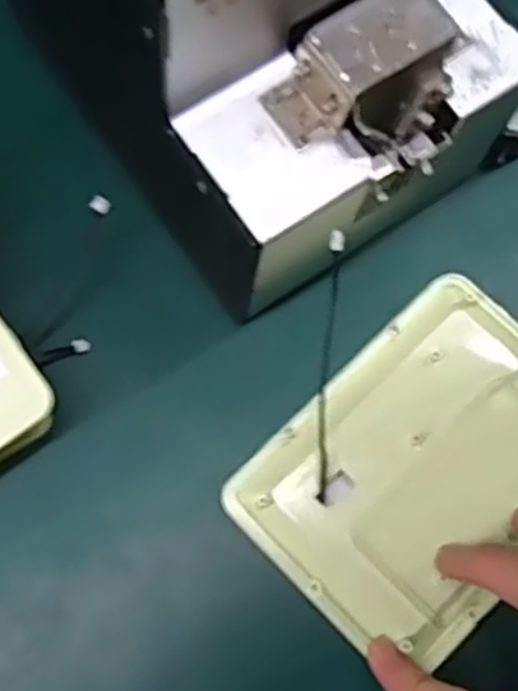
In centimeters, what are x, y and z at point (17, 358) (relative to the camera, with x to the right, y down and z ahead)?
(-8.8, 0.5, 30.0)

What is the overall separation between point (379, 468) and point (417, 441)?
0.059ft

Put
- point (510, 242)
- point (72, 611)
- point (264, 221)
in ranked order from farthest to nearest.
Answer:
point (510, 242) > point (72, 611) > point (264, 221)

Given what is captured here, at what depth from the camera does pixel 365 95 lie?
10.82 inches

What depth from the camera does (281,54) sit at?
29.7 centimetres

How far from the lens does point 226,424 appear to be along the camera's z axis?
34.5 centimetres

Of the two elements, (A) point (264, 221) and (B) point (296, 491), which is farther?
(B) point (296, 491)

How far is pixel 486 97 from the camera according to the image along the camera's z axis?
0.981ft

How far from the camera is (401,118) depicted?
0.291 meters

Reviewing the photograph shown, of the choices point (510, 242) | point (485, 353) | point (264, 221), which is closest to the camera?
point (264, 221)

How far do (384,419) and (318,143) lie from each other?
0.105m

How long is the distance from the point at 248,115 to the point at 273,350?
0.349 feet

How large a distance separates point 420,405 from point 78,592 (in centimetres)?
14.7

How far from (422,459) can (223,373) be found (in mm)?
88

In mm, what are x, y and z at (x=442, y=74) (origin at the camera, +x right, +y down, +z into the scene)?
(60, -89, 289)

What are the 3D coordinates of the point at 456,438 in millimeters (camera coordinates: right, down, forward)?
(73, 35, 322)

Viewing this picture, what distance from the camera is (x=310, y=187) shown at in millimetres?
283

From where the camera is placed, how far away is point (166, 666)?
30.5 centimetres

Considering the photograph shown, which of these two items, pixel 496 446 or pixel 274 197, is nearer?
pixel 274 197

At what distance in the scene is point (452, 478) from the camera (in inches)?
12.54

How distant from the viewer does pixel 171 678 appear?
30.3 cm

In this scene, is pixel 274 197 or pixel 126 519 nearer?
pixel 274 197

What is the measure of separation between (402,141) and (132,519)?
17.2 centimetres
